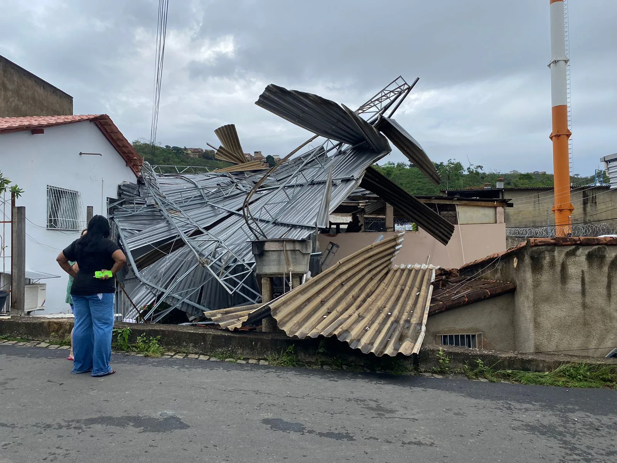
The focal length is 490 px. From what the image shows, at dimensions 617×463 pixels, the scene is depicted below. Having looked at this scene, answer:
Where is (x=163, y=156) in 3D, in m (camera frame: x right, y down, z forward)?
(-8.12, -4.19, 27.30)

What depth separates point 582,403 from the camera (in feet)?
15.1

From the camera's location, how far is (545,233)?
81.8ft

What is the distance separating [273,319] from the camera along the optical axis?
5.99m

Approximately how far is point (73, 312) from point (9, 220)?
501 cm

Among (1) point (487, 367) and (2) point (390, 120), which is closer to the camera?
(1) point (487, 367)

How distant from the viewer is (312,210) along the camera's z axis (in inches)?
370

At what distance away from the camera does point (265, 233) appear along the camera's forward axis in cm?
906

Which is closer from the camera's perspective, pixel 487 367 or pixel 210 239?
pixel 487 367

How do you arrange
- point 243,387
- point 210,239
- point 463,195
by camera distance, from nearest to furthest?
1. point 243,387
2. point 210,239
3. point 463,195

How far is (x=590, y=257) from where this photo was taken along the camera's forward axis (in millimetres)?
6805

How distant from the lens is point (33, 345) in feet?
18.3

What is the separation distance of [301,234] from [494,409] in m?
4.65

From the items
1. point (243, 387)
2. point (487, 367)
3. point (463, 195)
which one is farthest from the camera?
point (463, 195)

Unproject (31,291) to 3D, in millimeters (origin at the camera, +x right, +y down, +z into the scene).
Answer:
(-4911, 1058, 8664)

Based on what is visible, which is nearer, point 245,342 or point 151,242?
point 245,342

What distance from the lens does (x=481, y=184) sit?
3641cm

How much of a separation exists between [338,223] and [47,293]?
9.37 m

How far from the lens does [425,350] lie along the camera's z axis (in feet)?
17.9

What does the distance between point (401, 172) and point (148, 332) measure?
102 ft

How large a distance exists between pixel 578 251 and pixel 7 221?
27.6 feet

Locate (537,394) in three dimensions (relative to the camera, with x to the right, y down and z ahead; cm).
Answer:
(224, 159, 477)

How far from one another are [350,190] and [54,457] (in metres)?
7.24
